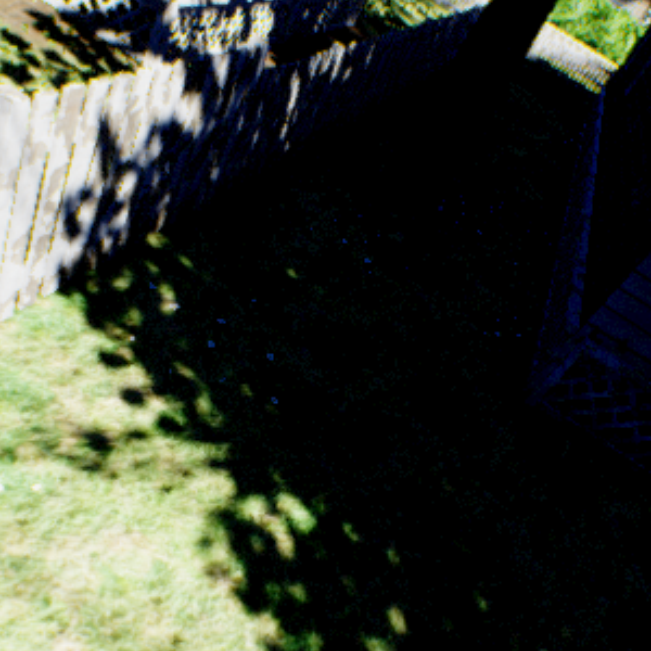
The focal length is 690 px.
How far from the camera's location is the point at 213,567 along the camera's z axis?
461 centimetres

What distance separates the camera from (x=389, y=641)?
4.80m

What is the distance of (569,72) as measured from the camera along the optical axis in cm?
2923

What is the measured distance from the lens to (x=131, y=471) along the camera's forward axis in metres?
4.93

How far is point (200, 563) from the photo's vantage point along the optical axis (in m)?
4.59

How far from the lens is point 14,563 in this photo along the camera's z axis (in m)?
3.97

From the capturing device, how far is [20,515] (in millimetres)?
4249

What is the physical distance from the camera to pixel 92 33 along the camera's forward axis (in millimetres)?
11093

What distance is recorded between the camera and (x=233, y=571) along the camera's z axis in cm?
466
